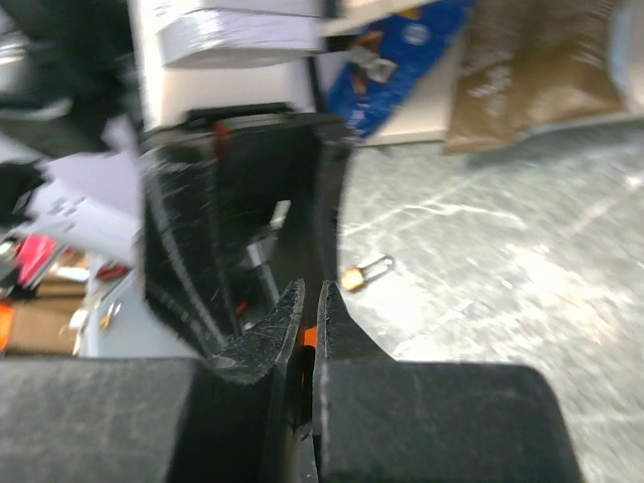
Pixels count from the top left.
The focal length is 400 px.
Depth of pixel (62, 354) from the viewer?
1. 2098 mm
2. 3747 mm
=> 1
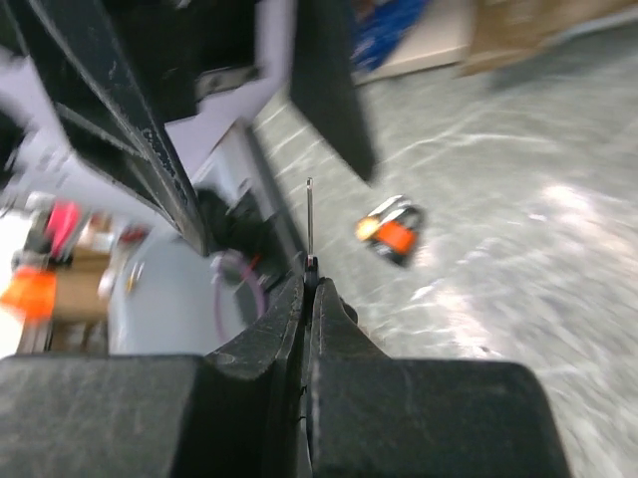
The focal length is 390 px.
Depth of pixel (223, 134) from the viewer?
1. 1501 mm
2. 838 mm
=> 2
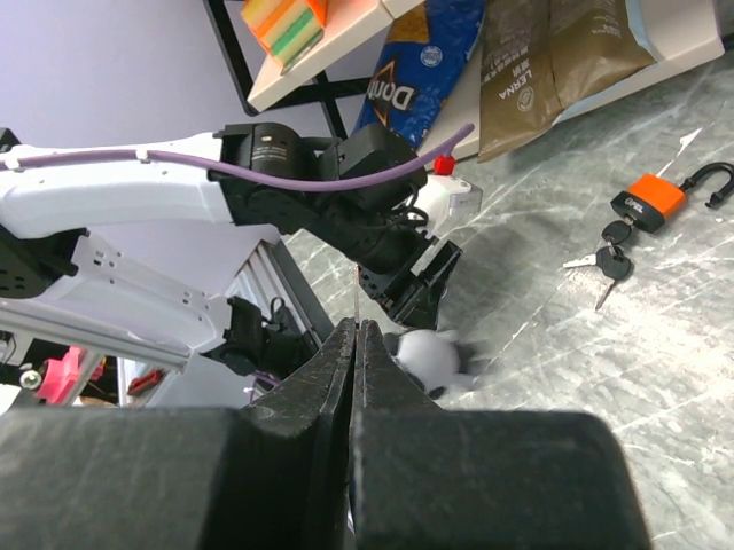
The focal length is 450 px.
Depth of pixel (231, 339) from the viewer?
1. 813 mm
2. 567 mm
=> 2
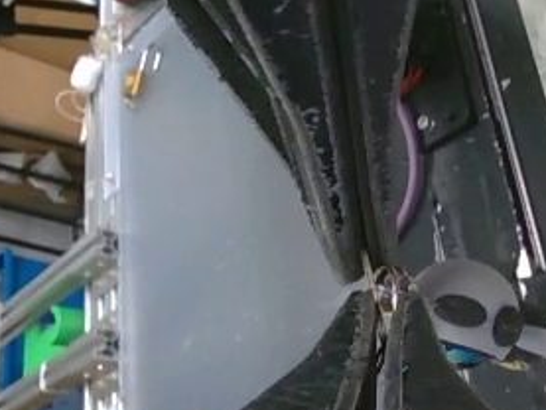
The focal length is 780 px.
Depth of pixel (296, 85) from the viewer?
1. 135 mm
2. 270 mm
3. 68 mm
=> 1
